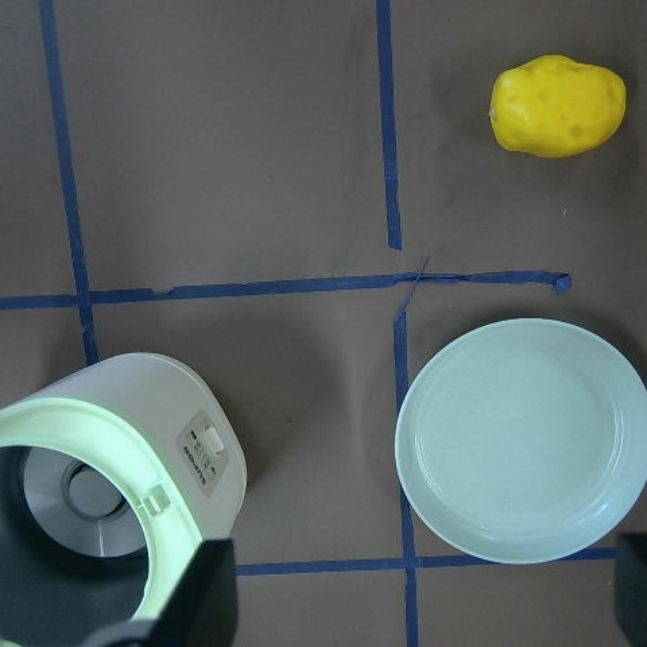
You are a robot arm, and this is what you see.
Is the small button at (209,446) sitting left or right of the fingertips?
left

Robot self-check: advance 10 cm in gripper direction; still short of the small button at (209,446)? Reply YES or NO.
YES

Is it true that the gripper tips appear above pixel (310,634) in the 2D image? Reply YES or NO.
YES

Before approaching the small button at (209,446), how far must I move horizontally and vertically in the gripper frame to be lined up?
left 12.5 cm / down 4.9 cm

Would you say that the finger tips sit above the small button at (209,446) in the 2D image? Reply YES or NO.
NO

